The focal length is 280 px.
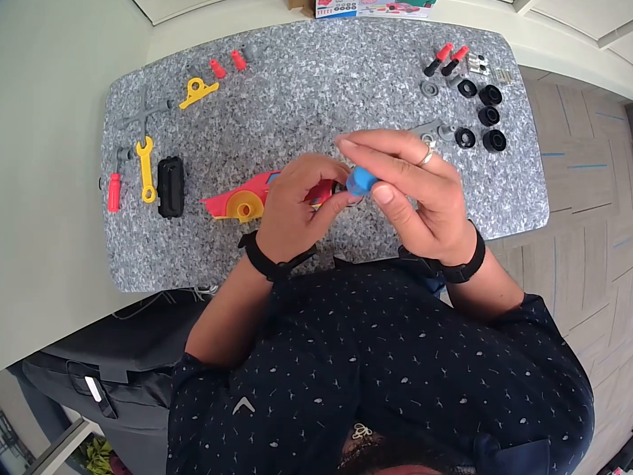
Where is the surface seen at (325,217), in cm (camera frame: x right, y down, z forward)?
(1.0, -2.3, 31.1)

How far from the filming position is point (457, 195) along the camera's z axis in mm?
198

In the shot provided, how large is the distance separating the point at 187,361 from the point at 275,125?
1.353ft

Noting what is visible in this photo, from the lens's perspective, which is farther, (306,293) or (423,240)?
(306,293)

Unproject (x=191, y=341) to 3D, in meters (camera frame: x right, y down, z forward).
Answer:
(-0.191, 0.156, 0.363)

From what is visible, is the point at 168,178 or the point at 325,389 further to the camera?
the point at 168,178

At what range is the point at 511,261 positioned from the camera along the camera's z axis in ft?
3.706

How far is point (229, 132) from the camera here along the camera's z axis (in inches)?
18.12

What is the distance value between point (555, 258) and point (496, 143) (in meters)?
1.238

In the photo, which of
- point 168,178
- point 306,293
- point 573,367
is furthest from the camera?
point 168,178

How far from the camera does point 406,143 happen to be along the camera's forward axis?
202 millimetres

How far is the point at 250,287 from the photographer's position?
13.45 inches

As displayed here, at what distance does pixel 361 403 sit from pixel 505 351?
0.155 metres

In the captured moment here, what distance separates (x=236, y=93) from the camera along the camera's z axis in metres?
0.452

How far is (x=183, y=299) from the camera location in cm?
110.7

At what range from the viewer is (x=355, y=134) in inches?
8.40

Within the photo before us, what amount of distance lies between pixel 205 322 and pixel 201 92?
1.346 feet

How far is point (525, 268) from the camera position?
1.129m

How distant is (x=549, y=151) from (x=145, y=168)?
5.765 ft

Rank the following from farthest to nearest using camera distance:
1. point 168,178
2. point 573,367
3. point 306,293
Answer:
point 168,178 → point 306,293 → point 573,367

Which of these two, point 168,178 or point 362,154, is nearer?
point 362,154

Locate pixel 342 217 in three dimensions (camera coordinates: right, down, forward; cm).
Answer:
(4.4, -3.4, 46.7)

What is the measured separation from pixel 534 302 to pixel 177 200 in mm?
630
